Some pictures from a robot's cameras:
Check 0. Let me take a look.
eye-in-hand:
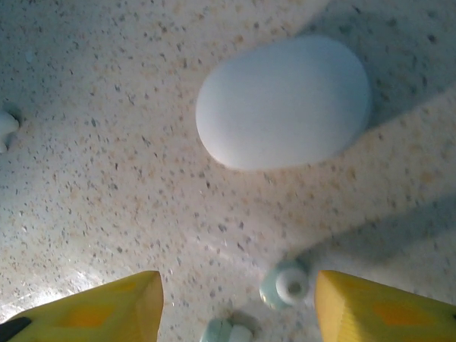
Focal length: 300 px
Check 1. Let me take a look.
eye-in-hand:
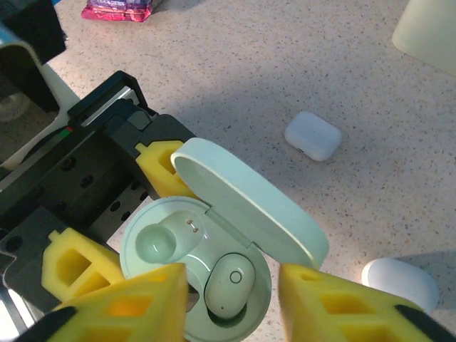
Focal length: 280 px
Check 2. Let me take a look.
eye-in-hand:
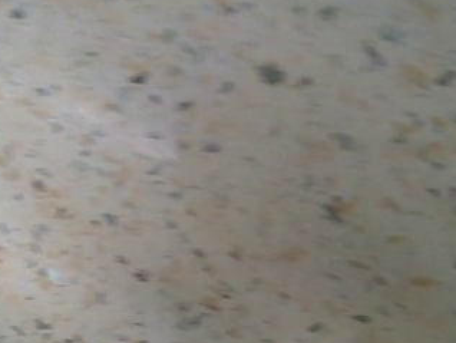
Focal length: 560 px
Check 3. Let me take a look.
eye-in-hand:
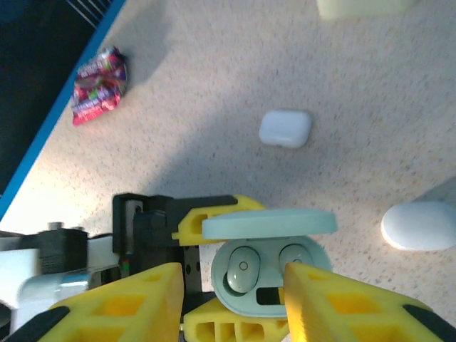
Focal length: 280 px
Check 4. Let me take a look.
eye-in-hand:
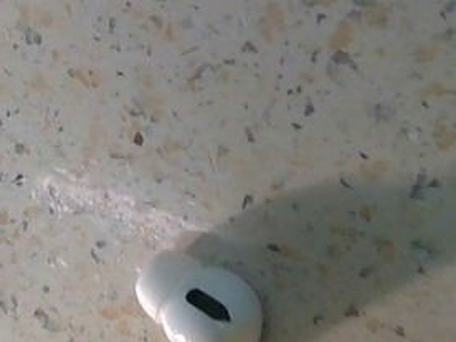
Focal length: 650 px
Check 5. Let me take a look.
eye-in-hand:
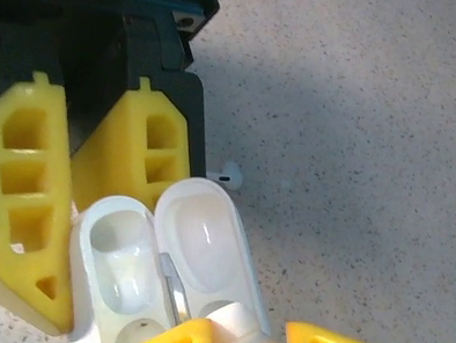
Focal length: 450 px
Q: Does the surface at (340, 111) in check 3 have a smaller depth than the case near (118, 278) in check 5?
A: no
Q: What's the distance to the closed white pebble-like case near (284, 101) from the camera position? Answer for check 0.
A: 9.2 cm
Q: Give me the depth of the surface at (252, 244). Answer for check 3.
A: 13.8 cm
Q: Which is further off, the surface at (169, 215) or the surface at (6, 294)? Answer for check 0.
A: the surface at (6, 294)
